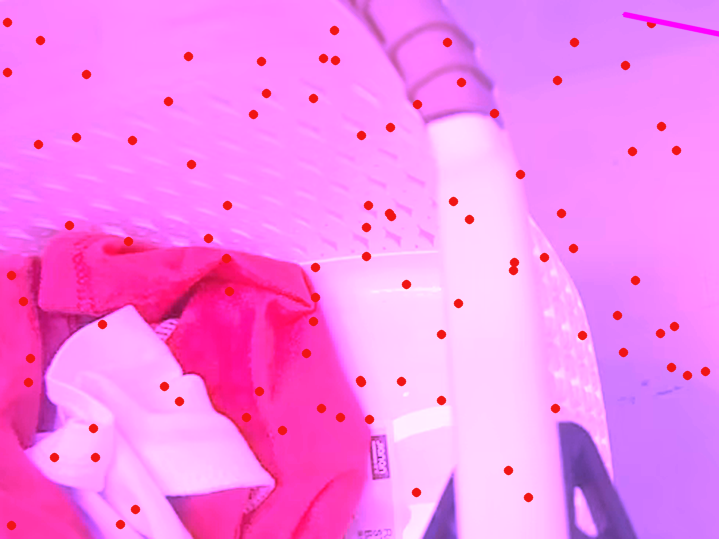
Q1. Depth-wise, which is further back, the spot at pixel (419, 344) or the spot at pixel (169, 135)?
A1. spot at pixel (419, 344)

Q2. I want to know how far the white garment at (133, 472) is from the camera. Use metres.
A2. 0.203

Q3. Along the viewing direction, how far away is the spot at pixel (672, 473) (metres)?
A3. 0.333

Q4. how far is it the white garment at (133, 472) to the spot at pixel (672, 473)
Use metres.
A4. 0.254

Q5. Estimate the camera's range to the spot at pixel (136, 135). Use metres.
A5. 0.205

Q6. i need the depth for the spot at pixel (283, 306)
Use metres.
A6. 0.250

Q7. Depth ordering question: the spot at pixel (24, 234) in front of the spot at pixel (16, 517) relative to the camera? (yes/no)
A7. No.

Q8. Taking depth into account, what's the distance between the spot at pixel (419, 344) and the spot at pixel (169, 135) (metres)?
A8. 0.094

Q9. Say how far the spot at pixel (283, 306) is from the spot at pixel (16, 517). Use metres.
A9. 0.096

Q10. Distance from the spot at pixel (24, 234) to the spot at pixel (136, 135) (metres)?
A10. 0.067

